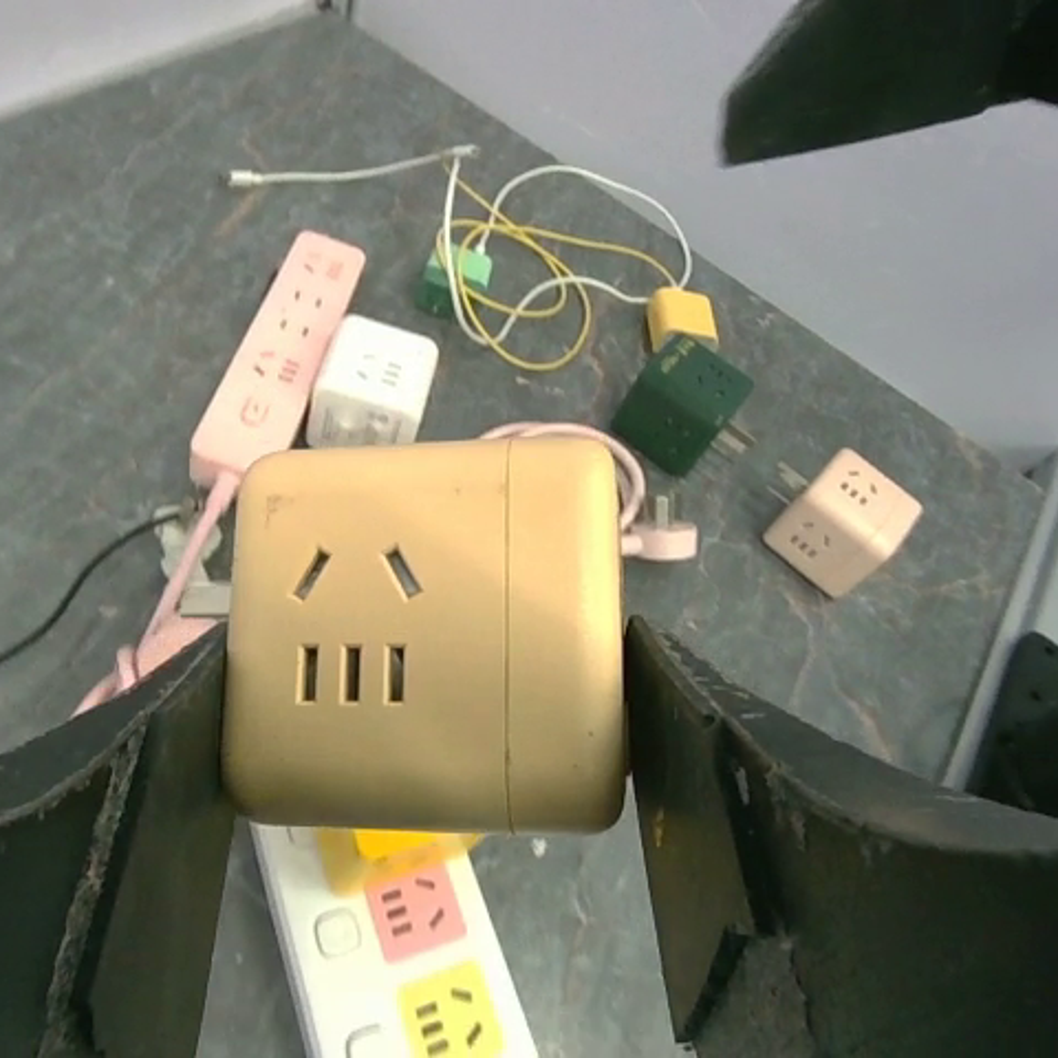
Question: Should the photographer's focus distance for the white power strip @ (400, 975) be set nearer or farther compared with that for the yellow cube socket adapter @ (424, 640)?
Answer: Farther.

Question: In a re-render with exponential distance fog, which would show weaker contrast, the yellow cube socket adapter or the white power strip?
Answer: The white power strip.

